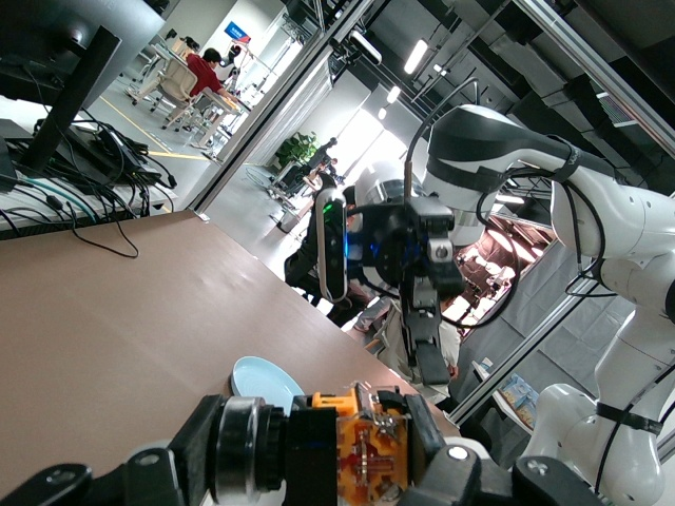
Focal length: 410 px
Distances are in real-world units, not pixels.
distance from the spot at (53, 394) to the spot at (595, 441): 797 millimetres.
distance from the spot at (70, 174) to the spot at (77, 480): 1008 millimetres.
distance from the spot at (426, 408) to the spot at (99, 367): 558 millimetres.
